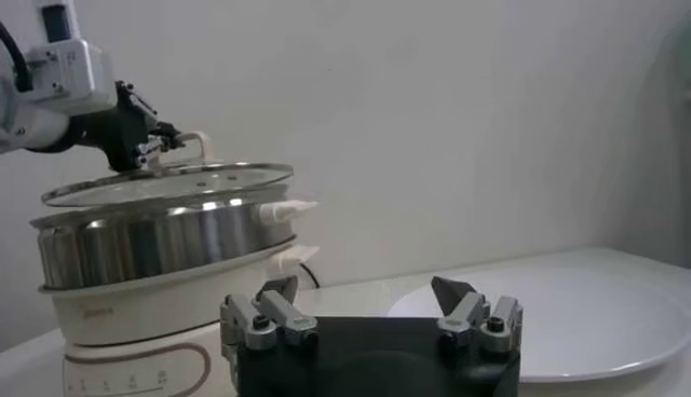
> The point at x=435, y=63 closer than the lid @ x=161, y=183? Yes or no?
no
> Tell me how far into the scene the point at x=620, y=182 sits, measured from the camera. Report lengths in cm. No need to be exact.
~74 centimeters
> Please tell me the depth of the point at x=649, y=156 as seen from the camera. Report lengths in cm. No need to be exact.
~74 centimeters
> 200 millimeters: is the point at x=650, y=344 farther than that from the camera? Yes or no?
yes
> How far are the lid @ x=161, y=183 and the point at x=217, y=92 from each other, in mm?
~492 millimeters
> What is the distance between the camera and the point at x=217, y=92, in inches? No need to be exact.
~30 inches
